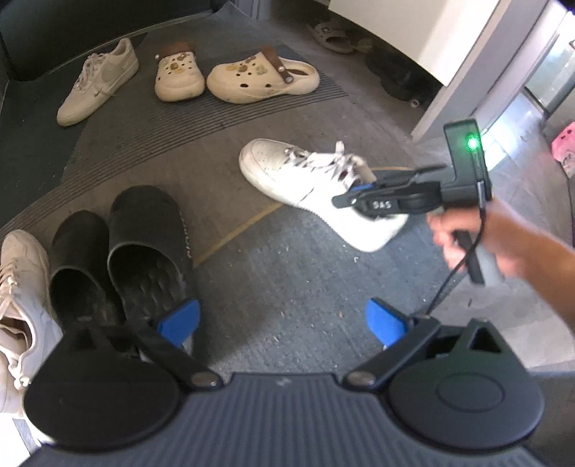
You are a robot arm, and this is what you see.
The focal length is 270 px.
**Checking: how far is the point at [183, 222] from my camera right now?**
I'd say 368 millimeters.

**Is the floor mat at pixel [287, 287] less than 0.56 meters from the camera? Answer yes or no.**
Yes

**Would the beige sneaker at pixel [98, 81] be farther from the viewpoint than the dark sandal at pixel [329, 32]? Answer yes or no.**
No

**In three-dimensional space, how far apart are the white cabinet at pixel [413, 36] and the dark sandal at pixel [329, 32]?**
About 414 millimeters.

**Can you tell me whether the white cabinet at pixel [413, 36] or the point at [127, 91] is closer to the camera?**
The white cabinet at pixel [413, 36] is closer to the camera.

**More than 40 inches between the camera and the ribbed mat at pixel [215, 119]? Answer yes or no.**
No

